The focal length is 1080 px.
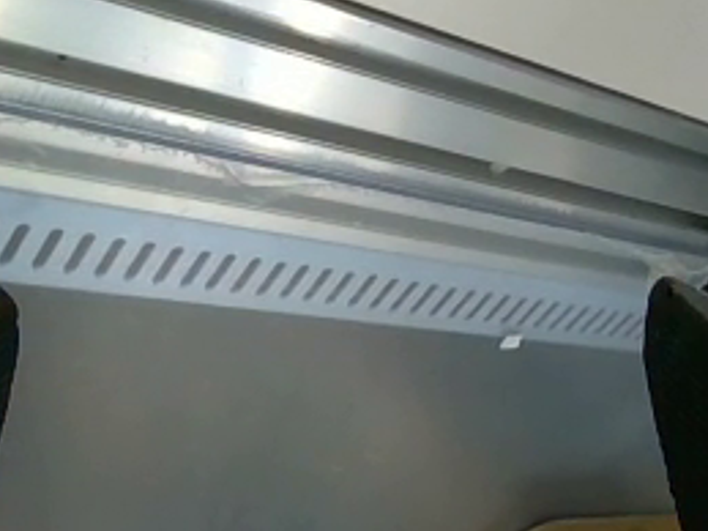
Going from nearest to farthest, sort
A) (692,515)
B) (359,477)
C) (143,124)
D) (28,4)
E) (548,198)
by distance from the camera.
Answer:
(692,515) < (28,4) < (143,124) < (548,198) < (359,477)

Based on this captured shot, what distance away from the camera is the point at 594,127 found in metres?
0.404

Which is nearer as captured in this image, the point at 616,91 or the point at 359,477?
the point at 616,91

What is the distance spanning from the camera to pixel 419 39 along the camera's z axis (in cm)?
33.2

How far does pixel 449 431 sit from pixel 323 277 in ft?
0.536

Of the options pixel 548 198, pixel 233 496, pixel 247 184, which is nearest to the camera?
pixel 247 184

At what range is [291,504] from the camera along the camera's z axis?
0.531 m

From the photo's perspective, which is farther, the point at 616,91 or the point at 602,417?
the point at 602,417

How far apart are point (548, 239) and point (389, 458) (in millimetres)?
150

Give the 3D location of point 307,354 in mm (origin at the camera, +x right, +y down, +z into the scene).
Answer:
(-19, 35, 437)

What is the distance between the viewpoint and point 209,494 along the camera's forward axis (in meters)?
0.490

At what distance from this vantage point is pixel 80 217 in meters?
0.331

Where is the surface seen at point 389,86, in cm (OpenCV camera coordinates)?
(1.1, -5.8, 34.1)

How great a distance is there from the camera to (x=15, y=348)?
149 mm

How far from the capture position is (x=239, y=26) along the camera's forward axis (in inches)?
11.88

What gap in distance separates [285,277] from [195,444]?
0.103 meters

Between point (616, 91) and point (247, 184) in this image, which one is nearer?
point (247, 184)

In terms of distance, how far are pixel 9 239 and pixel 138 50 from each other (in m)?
0.076

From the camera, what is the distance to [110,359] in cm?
39.0

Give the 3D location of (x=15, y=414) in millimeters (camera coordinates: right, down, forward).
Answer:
(-124, 54, 394)

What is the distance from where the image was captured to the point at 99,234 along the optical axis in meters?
0.339

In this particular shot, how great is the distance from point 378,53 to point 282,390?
171 mm

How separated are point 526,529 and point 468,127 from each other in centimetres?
37.2
